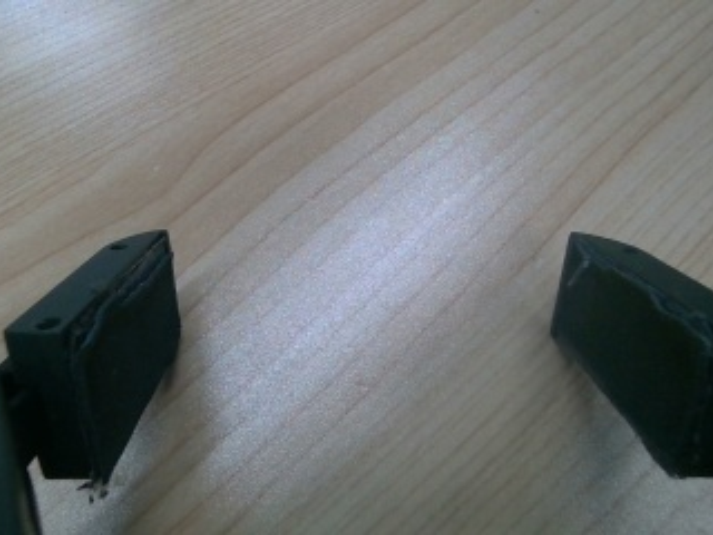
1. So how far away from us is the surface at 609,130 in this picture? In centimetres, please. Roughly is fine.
13 cm
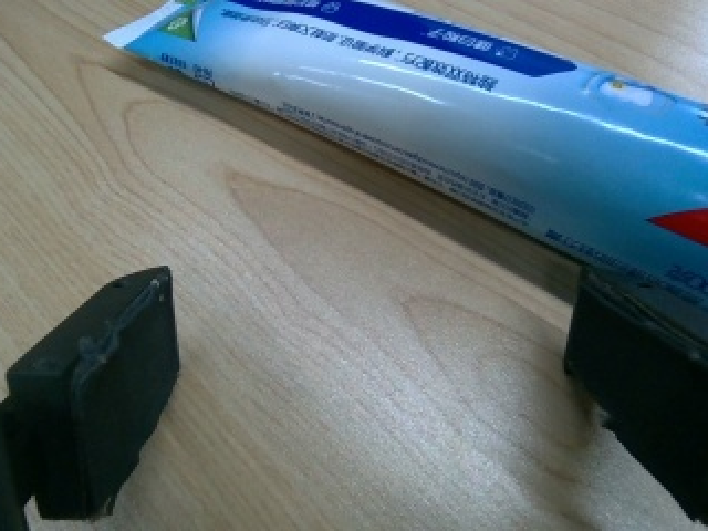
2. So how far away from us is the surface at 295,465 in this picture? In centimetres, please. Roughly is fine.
9 cm
